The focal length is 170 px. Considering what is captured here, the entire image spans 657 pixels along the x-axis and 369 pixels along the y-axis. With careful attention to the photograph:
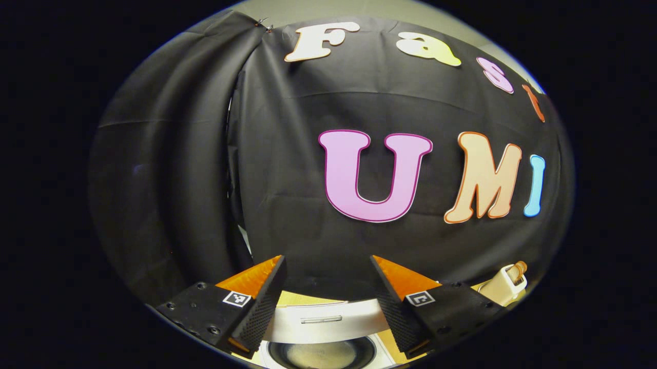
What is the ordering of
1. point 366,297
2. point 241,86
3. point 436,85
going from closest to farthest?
point 436,85
point 241,86
point 366,297

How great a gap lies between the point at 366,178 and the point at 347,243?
24.0 centimetres

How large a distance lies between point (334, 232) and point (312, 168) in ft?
0.775

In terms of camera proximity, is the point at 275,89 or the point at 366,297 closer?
the point at 275,89

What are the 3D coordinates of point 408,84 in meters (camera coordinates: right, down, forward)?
(0.228, -0.324, 0.331)

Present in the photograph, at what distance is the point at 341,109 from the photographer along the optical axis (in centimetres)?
40.8

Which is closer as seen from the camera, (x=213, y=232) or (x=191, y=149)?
(x=191, y=149)

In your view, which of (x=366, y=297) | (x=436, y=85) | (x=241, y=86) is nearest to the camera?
(x=436, y=85)

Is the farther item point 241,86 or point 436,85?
point 241,86

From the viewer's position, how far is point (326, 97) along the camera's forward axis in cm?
40.7

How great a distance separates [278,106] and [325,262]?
0.613 metres

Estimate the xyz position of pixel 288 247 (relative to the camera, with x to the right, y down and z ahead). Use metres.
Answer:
(-0.134, 0.242, 0.526)

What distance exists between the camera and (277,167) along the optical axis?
46.8 cm

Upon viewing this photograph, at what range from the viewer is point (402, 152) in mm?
386

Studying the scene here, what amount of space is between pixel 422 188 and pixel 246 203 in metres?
0.517

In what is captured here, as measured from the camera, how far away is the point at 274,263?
12.4 centimetres

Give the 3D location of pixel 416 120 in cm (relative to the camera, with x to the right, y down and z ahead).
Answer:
(23.5, -19.8, 35.3)

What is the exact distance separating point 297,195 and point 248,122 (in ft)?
0.977

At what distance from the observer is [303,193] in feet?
1.597

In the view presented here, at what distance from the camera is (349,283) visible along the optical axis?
52.9 cm

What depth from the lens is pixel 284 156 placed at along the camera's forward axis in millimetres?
467

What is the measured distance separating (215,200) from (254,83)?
0.438 meters

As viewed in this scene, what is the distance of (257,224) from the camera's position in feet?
1.619
